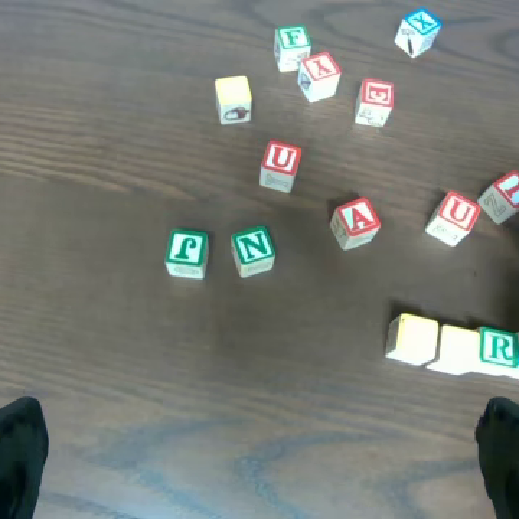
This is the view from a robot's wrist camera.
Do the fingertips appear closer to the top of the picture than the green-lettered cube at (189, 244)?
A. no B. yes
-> A. no
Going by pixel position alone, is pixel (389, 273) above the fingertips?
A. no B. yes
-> B. yes
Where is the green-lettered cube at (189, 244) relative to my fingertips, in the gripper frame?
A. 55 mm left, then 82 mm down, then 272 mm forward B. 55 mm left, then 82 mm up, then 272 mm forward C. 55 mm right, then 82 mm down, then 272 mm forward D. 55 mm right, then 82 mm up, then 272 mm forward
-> A. 55 mm left, then 82 mm down, then 272 mm forward
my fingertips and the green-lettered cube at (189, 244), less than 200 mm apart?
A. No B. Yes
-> A. No
